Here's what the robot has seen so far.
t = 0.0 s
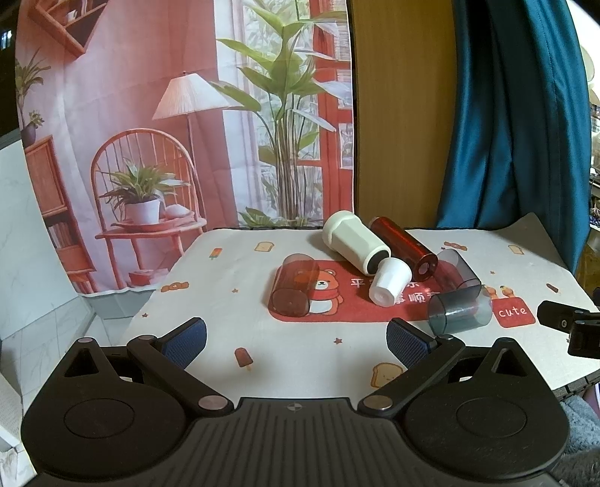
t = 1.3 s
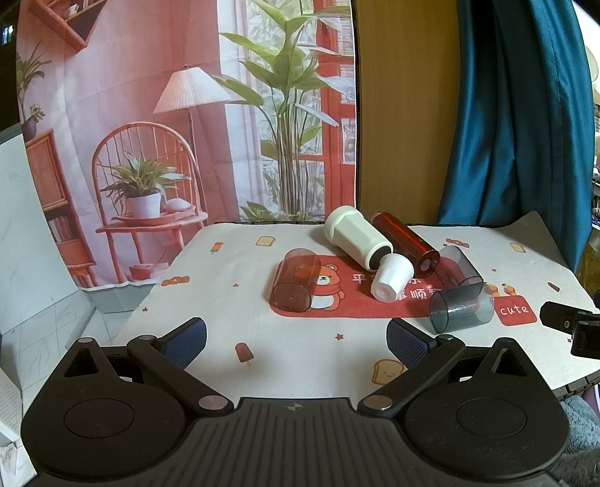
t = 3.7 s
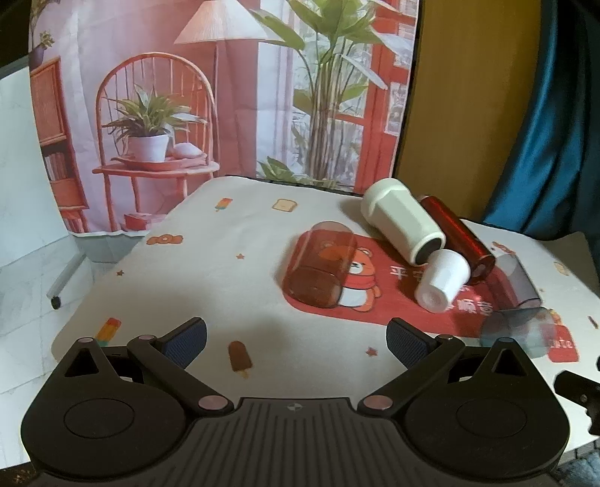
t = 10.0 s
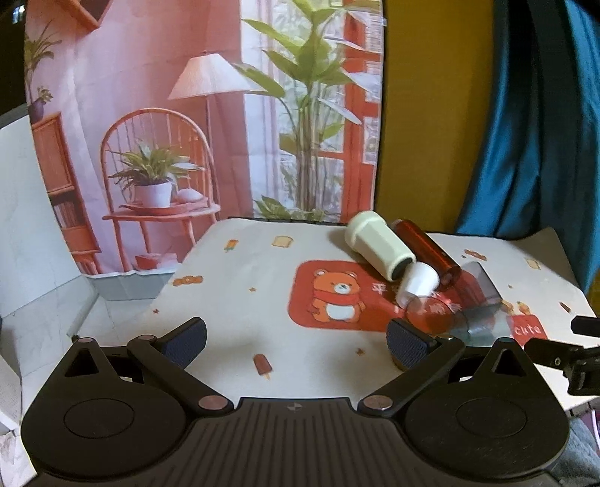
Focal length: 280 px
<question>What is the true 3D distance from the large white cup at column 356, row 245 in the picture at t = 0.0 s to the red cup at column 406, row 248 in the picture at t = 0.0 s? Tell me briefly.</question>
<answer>102 millimetres or so.</answer>
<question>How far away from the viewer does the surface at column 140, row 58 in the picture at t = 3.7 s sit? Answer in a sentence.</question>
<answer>It's roughly 525 millimetres from the lens.</answer>
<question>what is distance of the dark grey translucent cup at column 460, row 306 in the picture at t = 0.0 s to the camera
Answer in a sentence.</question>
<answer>I'd estimate 358 millimetres.</answer>
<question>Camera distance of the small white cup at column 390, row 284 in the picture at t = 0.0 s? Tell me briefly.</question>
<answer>430 millimetres, roughly.</answer>
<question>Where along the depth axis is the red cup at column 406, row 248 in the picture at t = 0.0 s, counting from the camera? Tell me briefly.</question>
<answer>Close to 517 millimetres.</answer>
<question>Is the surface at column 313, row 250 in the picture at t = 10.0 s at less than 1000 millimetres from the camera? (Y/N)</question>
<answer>Y</answer>
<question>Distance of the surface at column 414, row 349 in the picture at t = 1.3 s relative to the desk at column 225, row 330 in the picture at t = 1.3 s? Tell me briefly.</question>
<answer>Best guess: 360 millimetres.</answer>
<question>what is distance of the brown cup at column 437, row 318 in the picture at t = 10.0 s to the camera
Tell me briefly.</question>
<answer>Depth: 426 millimetres.</answer>
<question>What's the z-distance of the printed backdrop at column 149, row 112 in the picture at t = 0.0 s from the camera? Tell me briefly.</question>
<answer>Roughly 681 millimetres from the viewpoint.</answer>
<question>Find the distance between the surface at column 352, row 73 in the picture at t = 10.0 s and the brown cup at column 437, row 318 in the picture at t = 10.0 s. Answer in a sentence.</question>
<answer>It's about 653 millimetres.</answer>
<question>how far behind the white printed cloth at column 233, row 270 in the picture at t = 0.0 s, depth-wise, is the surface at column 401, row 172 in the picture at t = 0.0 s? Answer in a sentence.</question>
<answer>The surface at column 401, row 172 in the picture at t = 0.0 s sits 160 millimetres further back.</answer>
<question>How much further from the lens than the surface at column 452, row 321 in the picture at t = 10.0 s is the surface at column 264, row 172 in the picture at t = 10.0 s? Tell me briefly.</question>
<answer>Around 432 millimetres deeper.</answer>
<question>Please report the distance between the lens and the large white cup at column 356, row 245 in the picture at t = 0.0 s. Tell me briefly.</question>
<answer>About 515 millimetres from the camera.</answer>
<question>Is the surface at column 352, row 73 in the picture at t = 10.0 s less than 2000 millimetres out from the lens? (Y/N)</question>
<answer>Y</answer>
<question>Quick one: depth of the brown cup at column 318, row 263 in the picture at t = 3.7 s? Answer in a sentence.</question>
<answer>The depth is 308 millimetres.</answer>
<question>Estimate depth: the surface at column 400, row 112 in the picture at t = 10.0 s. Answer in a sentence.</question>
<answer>Its depth is about 664 millimetres.</answer>
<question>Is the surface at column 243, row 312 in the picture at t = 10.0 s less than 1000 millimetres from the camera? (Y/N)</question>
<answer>Y</answer>
